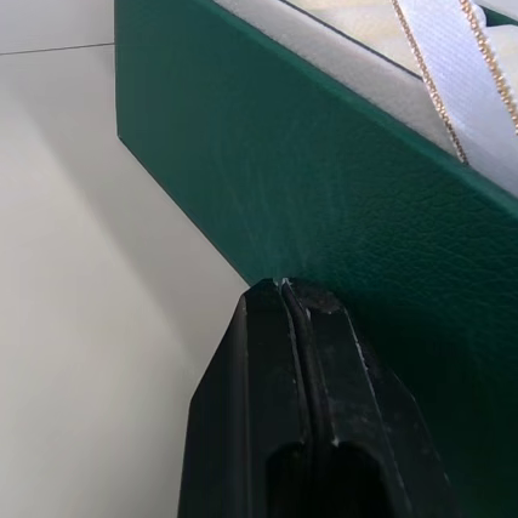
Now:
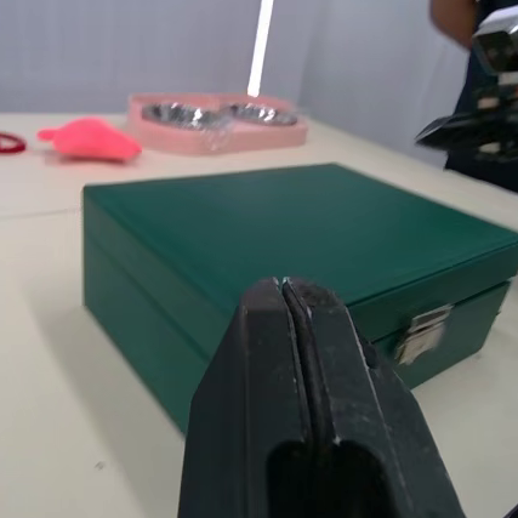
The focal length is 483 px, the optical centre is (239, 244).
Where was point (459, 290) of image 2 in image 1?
out of view
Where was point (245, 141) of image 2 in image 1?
out of view
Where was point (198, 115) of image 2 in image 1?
out of view
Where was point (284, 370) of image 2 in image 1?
on the gripper
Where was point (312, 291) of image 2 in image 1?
on the gripper
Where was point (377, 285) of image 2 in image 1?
out of view
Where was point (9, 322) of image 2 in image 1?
[14, 433]
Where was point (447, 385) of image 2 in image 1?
out of view
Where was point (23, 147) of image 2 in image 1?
out of view
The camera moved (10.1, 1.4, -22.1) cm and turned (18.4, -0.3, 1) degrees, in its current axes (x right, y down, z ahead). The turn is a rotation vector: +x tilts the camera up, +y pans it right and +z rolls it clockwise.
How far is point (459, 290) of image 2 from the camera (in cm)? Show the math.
Same point in image 1: out of view, so can't triangulate
Depth by eye ~ 24.2 cm
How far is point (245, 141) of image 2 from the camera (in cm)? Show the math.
Same point in image 1: out of view, so can't triangulate
Depth by eye ~ 72.2 cm
